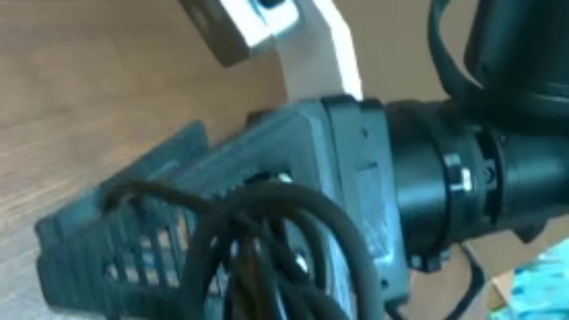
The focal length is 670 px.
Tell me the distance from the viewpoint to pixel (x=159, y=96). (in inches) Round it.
~22 in
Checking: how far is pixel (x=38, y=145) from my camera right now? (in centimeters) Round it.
~42 cm
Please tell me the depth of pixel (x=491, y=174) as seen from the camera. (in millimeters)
~235 mm
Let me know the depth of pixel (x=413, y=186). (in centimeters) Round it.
~22 cm
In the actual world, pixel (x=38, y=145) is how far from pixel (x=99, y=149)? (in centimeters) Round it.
~5 cm
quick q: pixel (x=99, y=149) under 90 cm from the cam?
yes
